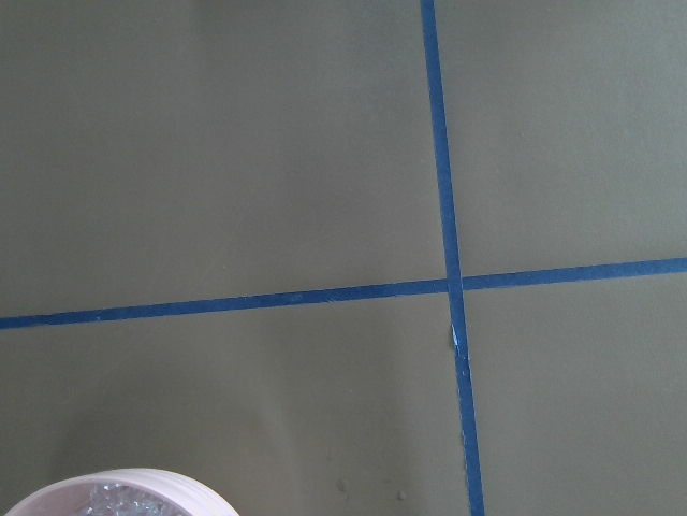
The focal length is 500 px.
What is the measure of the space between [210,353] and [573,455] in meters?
0.277

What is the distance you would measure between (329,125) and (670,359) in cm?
29.9

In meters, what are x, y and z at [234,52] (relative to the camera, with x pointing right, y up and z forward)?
(-0.091, 0.168, 0.408)

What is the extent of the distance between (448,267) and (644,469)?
0.191 meters

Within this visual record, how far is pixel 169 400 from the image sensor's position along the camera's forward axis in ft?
1.299

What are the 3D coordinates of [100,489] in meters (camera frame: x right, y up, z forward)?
(-0.171, -0.163, 0.345)

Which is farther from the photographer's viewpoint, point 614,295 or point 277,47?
point 277,47

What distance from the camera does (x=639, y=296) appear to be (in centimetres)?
34.8

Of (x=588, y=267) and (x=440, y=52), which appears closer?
(x=588, y=267)

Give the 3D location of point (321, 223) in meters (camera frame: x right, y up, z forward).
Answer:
(-0.018, 0.026, 0.386)

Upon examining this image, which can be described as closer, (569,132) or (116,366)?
(569,132)

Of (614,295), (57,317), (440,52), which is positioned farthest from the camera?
(57,317)

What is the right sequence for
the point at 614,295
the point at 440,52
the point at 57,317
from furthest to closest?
the point at 57,317 → the point at 440,52 → the point at 614,295

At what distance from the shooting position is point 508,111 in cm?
37.0

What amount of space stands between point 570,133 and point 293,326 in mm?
251

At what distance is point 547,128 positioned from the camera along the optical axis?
365 mm

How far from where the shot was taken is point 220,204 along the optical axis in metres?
0.400

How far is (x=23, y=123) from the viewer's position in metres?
0.435

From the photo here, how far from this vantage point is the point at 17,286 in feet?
1.393

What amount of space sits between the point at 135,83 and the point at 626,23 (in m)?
0.388

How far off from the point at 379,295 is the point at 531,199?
0.433 feet

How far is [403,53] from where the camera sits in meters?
0.385

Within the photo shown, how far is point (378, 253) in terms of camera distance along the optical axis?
378 mm
